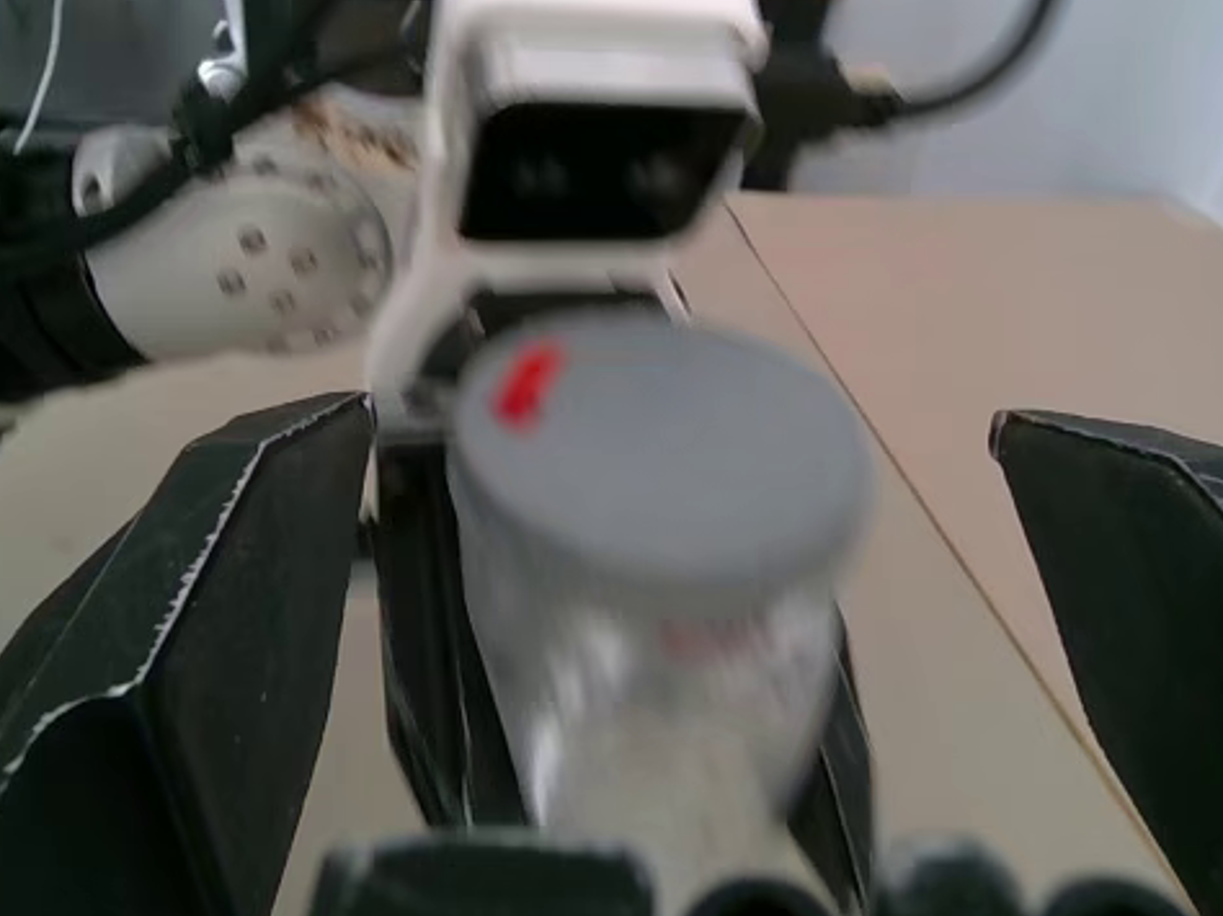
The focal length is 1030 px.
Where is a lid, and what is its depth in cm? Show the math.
Location: (677, 465)
Edges: (456, 415), (859, 515)
Size in pixels = sqrt((859 - 456)^2 + (515 - 415)^2) = 415 px
True size ≈ 4.5 cm
Distance from the camera = focal length * true size / size in pixels = 1030 * 4.5 / 415 = 11.2 cm
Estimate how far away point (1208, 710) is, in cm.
7.2
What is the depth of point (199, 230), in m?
0.23
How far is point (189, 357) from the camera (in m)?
0.26
